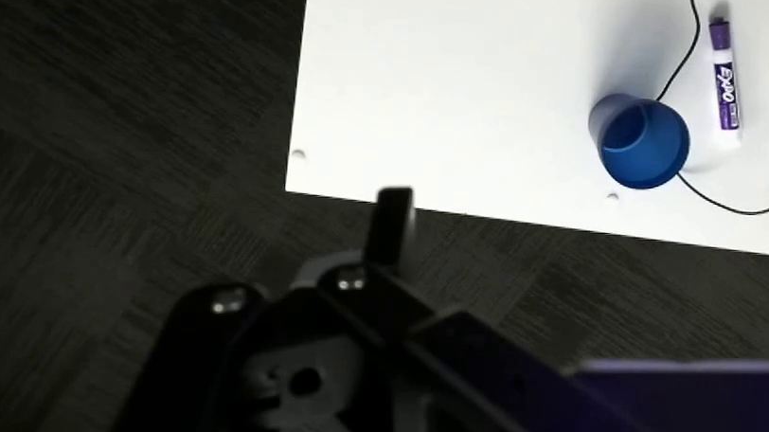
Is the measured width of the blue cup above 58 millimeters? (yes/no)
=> yes
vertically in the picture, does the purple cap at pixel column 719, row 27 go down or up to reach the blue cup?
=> down
